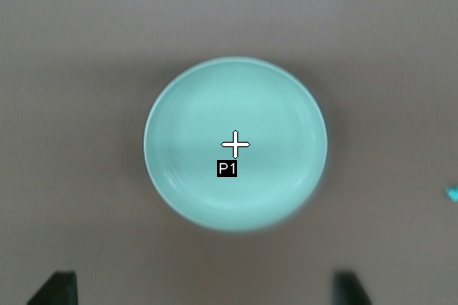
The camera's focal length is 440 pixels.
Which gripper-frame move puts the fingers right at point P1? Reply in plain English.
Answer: Estimate: 1.1cm to the right, 0.3cm up and 33.0cm forward.
